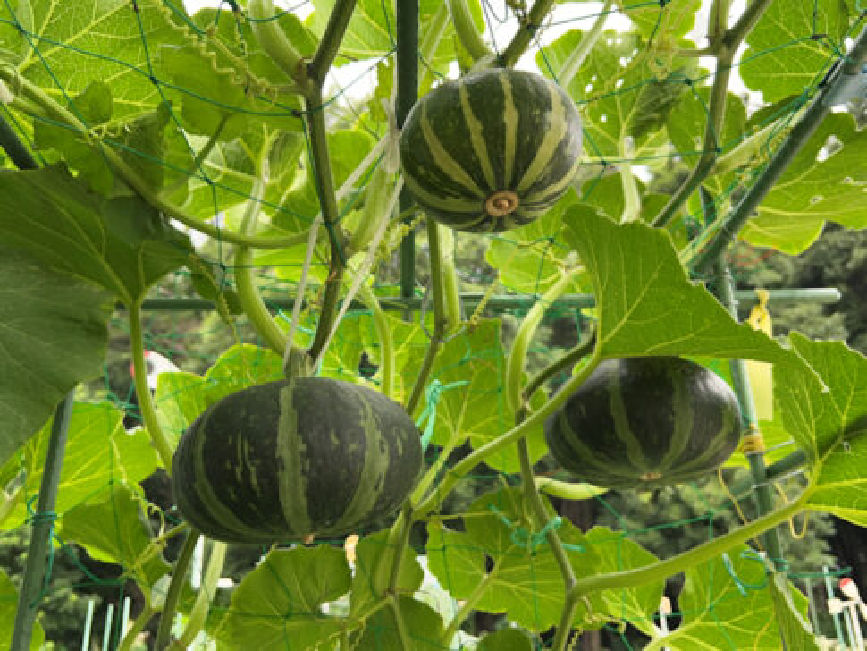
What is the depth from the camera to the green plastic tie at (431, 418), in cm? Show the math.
Opposite edges: (467, 381), (424, 451)
Physical span across the line of sight ≈ 9.7 cm
Span in the image = sqrt((467 - 424)^2 + (451 - 381)^2) = 82 px
Focal length ≈ 720 px
Depth = focal length * physical span / span in the image = 720 * 9.7 / 82 = 85.2 cm
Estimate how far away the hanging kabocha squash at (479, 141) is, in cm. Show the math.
Opposite edges: (398, 148), (582, 148)
Physical span across the line of sight ≈ 13.5 cm
Span in the image = 582 - 398 = 184 px
Depth = focal length * physical span / span in the image = 720 * 13.5 / 184 = 52.8 cm
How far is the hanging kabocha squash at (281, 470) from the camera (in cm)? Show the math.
Opposite edges: (171, 470), (423, 449)
Physical span across the line of sight ≈ 18.5 cm
Span in the image = sqrt((423 - 171)^2 + (470 - 449)^2) = 253 px
Depth = focal length * physical span / span in the image = 720 * 18.5 / 253 = 52.6 cm
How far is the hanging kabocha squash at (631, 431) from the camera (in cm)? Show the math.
Opposite edges: (545, 428), (742, 417)
Physical span across the line of sight ≈ 19.3 cm
Span in the image = sqrt((742 - 545)^2 + (428 - 417)^2) = 197 px
Depth = focal length * physical span / span in the image = 720 * 19.3 / 197 = 70.5 cm
